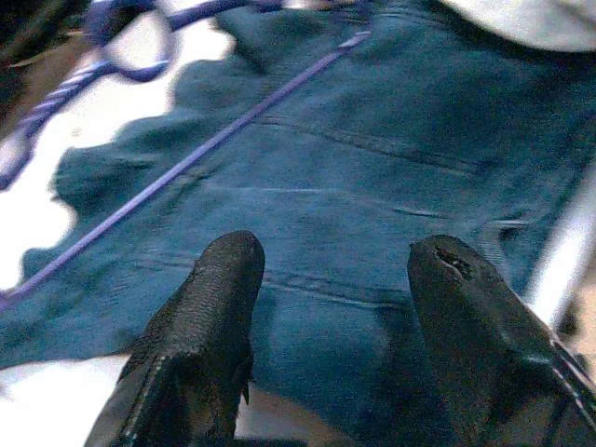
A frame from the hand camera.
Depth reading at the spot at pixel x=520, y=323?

The spot at pixel x=520, y=323 sits about 6.3 cm away.

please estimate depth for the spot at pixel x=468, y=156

Approximately 17.4 cm.

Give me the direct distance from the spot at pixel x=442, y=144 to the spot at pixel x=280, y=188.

Roughly 8.2 cm in a straight line.

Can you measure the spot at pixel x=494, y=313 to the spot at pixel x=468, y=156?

Roughly 12.6 cm.

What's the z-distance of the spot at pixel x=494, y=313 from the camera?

It's about 6.5 cm away.

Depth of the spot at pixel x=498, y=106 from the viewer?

About 18.4 cm.

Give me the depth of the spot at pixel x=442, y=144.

Around 18.2 cm.

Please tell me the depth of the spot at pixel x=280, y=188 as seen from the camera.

Its depth is about 19.7 cm.

